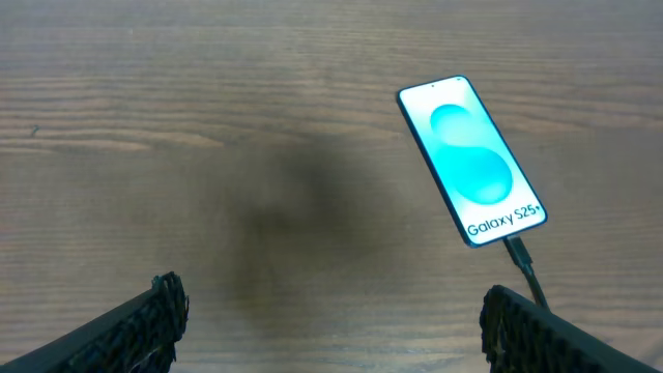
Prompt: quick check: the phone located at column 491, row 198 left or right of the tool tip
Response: right

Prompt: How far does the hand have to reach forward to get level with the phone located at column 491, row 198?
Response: 0.179 meters

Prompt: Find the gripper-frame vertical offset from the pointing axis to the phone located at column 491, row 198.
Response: down: 0.061 meters

